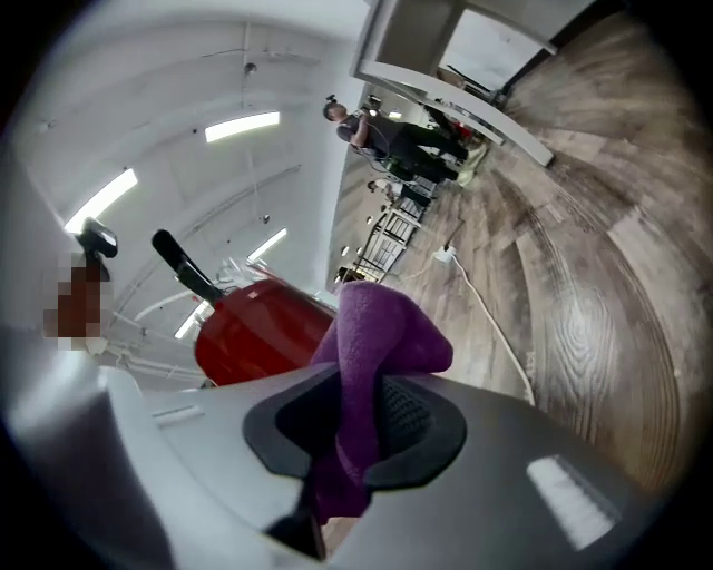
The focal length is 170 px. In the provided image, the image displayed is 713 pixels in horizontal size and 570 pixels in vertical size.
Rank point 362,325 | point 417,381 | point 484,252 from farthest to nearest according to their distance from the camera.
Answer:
1. point 484,252
2. point 362,325
3. point 417,381

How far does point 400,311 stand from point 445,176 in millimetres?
1918

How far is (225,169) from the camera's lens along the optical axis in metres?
2.096

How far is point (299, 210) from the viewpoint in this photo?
4615 mm

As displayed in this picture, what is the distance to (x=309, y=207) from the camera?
4516 millimetres

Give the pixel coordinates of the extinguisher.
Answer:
(259, 331)

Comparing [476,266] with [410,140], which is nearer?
[476,266]

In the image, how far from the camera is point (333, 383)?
0.295 feet

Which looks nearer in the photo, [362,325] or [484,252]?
[362,325]

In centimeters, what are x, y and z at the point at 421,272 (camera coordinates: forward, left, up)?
(125.8, -46.3, 6.8)

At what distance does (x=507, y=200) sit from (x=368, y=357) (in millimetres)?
782

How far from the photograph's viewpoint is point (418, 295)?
3.336 feet

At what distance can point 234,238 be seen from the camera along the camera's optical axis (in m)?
3.318

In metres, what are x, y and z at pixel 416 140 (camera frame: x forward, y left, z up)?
(1.349, -0.542, 1.391)

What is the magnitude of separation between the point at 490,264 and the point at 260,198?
4.296m

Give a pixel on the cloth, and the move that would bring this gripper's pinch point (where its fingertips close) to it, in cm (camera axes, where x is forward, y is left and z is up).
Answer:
[378, 340], offset (-0.8, -1.7, 1.8)

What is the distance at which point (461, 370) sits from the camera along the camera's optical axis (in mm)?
335

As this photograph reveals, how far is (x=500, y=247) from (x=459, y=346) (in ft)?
1.088

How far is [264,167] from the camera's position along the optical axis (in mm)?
2795
